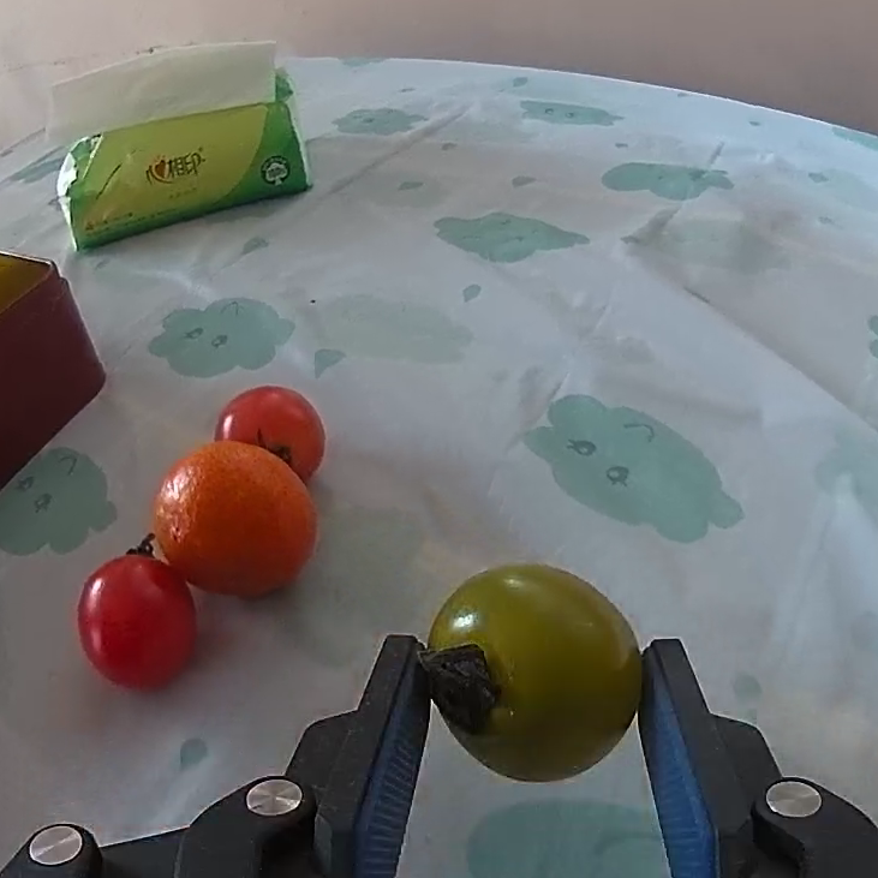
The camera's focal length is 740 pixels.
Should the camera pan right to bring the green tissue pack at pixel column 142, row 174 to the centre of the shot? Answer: no
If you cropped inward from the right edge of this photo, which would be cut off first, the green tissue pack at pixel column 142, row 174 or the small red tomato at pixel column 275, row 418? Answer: the small red tomato
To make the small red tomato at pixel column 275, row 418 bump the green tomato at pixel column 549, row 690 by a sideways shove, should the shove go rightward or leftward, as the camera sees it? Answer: rightward
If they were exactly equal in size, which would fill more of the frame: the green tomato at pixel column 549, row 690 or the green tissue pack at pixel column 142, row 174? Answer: the green tomato
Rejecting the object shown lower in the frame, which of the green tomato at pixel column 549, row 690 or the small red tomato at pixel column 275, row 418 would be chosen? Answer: the small red tomato
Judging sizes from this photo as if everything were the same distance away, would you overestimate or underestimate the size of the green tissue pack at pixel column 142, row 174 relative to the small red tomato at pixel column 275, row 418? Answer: underestimate
